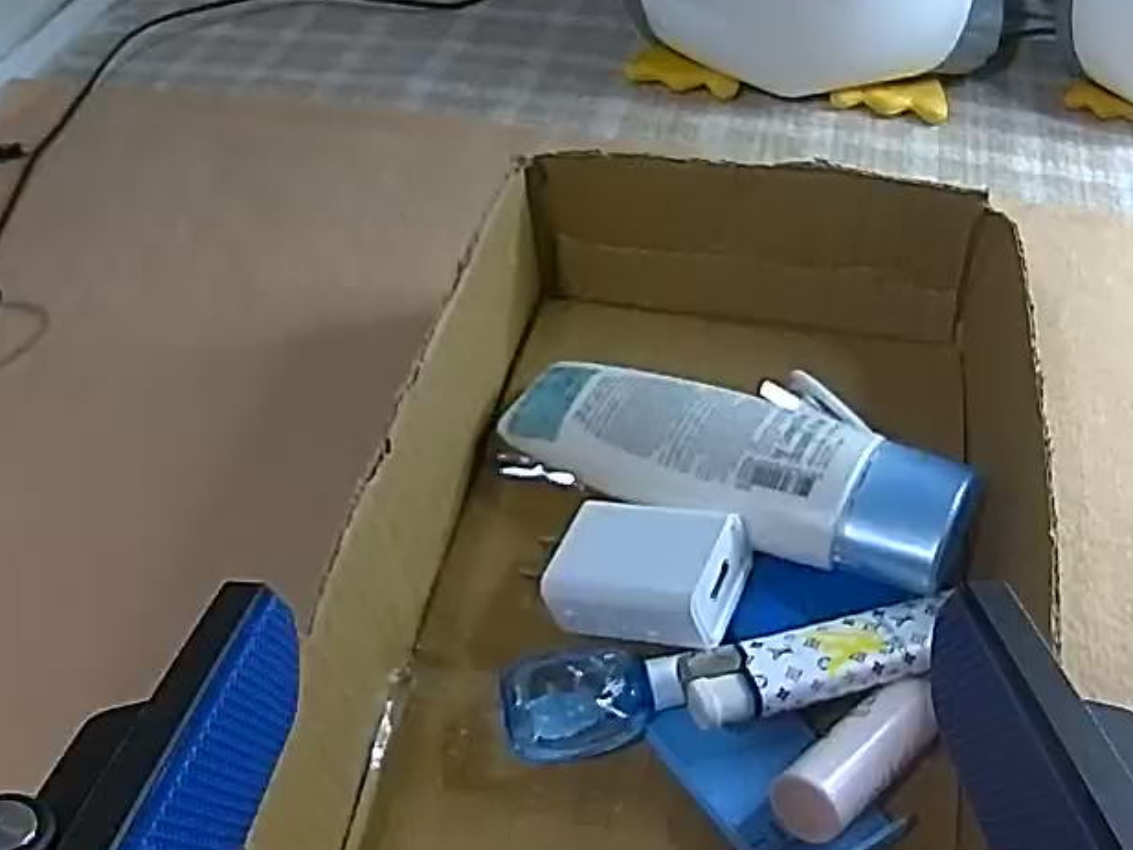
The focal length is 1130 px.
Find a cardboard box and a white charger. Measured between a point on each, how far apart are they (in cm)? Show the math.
Cardboard box: pixel (408, 827), depth ≈ 26.5 cm
White charger: pixel (661, 577), depth ≈ 28.5 cm
Difference across the image ≈ 9.2 cm
Depth difference = 28.5 − 26.5 = 2.0 cm
Total distance = √(difference across the image² + depth difference²) = √(9.2² + 2.0²) = 9.4 cm
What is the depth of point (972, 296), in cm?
37.5
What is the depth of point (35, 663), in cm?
30.3
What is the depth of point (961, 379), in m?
0.375
